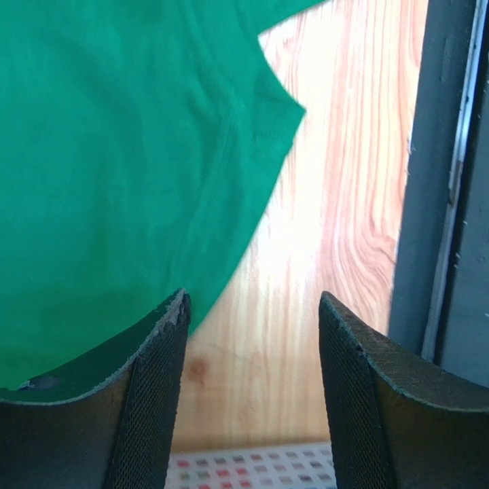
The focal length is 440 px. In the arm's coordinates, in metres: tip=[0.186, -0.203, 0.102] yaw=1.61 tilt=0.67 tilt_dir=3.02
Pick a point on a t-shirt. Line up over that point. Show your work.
T-shirt: pixel (55, 136)
Spot straight below the gripper: (233, 245)
Error right in the image ≈ -0.089 m
Error up in the image ≈ 0.058 m
Image right, in the arm's axes = (cos(yaw), sin(yaw)) = (cos(1.61), sin(1.61)) = (-0.039, 0.999)
Image up, in the arm's axes = (-sin(yaw), cos(yaw)) = (-0.999, -0.039)
Move = error right * image right + error up * image up = -0.089 * (-0.039, 0.999) + 0.058 * (-0.999, -0.039) = (-0.054, -0.091) m
Target = tip + move = (0.186, -0.203) + (-0.054, -0.091) = (0.132, -0.294) m
Distance to move = sqrt((-0.054)^2 + (-0.091)^2) = 0.106 m
Lined up to begin with (within 0.02 m)? 0.106 >= 0.02, so no
